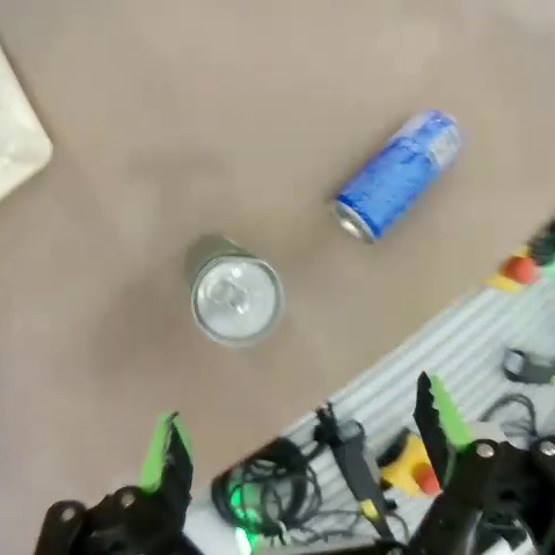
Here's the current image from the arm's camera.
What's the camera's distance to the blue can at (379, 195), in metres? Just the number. 0.330
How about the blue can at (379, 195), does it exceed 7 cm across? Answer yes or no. no
